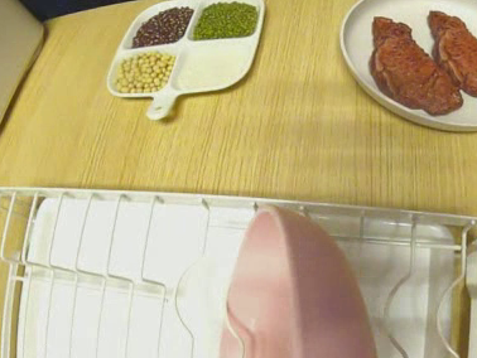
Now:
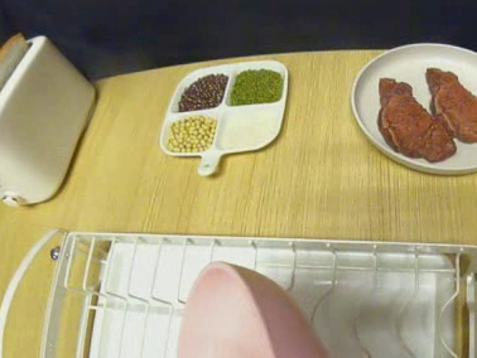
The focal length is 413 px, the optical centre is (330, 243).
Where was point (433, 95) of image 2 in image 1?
[437, 40]
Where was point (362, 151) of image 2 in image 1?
[349, 95]
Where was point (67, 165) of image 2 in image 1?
[4, 113]
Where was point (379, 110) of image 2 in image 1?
[372, 51]
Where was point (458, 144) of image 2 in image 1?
[465, 97]
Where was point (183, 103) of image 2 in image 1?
[138, 39]
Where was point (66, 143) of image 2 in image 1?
[5, 89]
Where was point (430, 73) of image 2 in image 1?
[434, 16]
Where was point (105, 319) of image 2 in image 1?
[32, 293]
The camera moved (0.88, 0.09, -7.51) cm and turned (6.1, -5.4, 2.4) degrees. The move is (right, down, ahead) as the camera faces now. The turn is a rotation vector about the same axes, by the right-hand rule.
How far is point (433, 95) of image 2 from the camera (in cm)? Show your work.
In image 1: (437, 40)
Lens distortion: too large to triangulate
Depth ≈ 41.7 cm
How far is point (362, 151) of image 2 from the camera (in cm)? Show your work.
In image 1: (349, 95)
Lens distortion: too large to triangulate
Depth ≈ 41.7 cm
